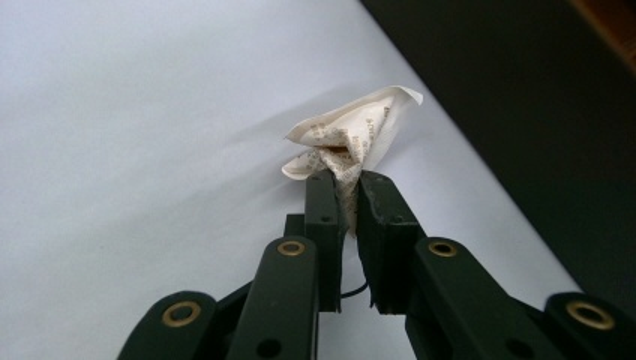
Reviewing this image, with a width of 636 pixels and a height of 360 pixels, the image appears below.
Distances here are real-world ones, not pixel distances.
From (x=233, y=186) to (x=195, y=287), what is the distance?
1.45 inches

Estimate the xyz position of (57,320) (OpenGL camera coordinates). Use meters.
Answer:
(-0.083, -0.044, -0.102)

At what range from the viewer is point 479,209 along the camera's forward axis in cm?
13.1

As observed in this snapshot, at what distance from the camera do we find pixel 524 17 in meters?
0.092

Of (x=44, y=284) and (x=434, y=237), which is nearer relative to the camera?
(x=434, y=237)

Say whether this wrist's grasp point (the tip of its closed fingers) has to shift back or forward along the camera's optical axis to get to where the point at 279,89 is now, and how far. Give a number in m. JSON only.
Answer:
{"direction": "forward", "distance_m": 0.019}

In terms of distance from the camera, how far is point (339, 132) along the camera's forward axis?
95 mm

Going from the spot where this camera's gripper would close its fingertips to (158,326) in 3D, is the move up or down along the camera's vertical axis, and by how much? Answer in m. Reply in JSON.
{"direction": "down", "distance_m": 0.017}

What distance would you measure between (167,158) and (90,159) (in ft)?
0.086

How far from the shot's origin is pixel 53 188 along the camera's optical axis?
112 mm

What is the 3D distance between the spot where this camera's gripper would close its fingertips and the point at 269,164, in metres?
0.033

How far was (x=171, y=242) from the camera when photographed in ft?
0.370

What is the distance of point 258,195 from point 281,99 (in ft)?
0.132

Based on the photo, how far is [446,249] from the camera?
7.1 cm

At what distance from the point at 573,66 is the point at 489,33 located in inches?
1.05

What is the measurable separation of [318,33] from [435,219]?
0.093 m

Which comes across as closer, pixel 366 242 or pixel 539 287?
pixel 366 242

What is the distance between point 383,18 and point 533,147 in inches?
3.19

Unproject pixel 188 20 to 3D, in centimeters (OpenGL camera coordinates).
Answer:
(-5.4, 6.7, -13.4)

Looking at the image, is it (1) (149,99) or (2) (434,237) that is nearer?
(2) (434,237)

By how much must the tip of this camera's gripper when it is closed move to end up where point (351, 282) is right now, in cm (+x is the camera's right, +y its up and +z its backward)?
(0.2, -2.9, -0.4)

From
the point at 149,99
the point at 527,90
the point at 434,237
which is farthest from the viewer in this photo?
the point at 149,99

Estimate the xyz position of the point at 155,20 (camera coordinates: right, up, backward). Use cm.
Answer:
(-6.7, 6.6, -13.2)

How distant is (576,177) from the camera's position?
0.104m

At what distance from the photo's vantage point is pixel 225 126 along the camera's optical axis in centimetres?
12.5

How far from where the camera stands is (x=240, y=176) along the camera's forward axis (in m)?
0.122

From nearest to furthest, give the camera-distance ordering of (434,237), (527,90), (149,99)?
(434,237) < (527,90) < (149,99)
